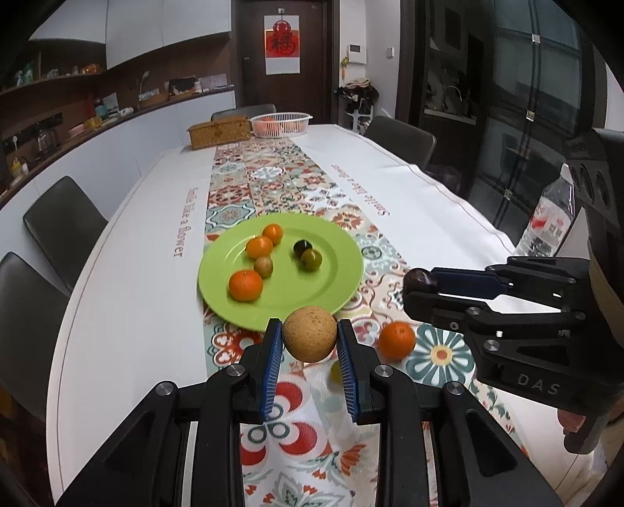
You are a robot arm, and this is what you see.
Q: depth from camera for pixel x=237, y=154
[cm] Return JSON.
A: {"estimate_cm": 73.2}
Q: Which of pixel x=376, y=456 or the patterned runner @ x=273, y=179 is the shorter distance from the camera? Return JSON.
A: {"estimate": "pixel x=376, y=456"}
Q: Tell me the distance from the camera to pixel x=365, y=277. [cm] Return JSON.
A: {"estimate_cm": 31.8}
